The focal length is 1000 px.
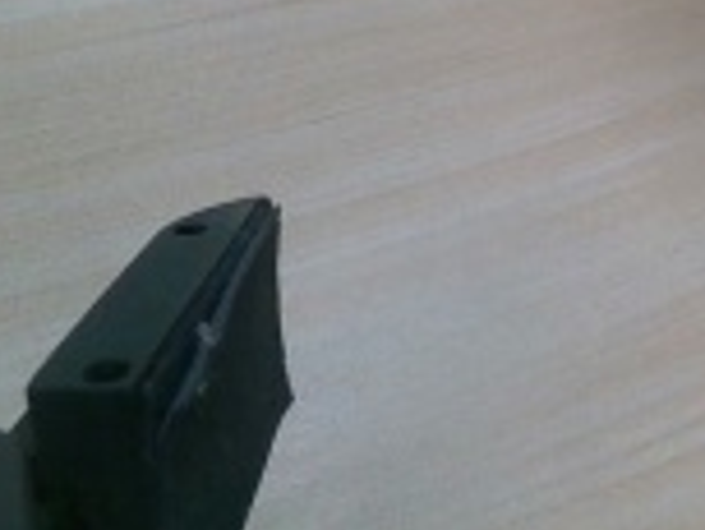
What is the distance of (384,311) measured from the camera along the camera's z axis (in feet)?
0.56

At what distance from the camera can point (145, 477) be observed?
71 millimetres

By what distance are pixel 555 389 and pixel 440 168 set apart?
46 mm

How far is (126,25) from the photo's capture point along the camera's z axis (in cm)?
18.5

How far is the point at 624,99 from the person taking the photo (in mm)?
202

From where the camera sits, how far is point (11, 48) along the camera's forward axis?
178 mm

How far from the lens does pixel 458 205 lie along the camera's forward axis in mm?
182

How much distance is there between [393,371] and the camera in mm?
165

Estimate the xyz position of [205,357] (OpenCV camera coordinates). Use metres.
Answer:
(-0.011, 0.007, 0.081)

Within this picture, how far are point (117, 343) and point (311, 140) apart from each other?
0.11 meters

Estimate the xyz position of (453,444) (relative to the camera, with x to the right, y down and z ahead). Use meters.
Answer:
(0.017, 0.028, 0.161)

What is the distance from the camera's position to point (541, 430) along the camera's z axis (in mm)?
165

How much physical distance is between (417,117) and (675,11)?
2.90 inches

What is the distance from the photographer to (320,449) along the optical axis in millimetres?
156

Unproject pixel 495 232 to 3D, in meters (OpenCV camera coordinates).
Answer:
(0.026, -0.006, 0.181)

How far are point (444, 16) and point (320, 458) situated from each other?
0.316 ft

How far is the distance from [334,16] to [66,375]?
138mm

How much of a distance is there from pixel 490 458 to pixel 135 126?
0.269 feet
